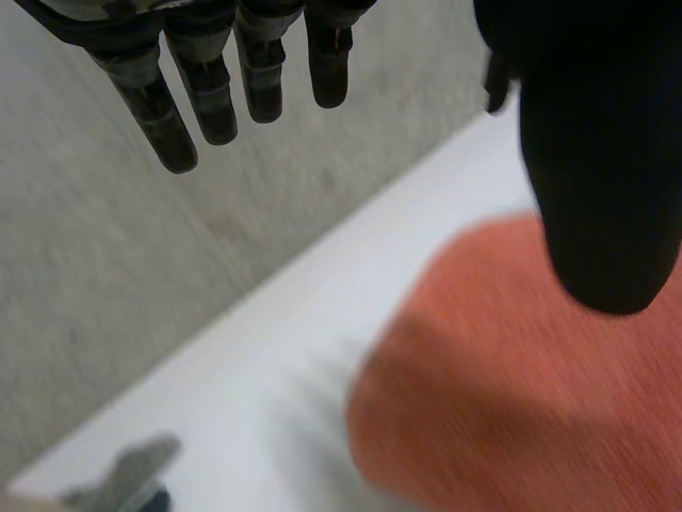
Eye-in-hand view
Query: What is the depth value of the point at 356,497 (centimetres)? Digits only.
Result: 22.2
Query: the point at 1,123 further than 20 centimetres from cam
(Y/N)
Result: Y.
Query: How far away from the viewer does the point at 60,193 sit (centimetres)? Digits only.
Result: 51.2
Query: The point at 150,402 is how far from the camera (centimetres)? Digits only.
Result: 48.7
Query: Between the point at 71,186 and the point at 356,93, what's closest to the camera?
Result: point at 71,186
Query: Does the point at 21,45 fall at a range of less than 93 centimetres from the camera? (Y/N)
Result: Y.
Query: How much is the distance from the point at 21,45 to the point at 1,123 (centimetres)? Digits only.
Result: 9.4
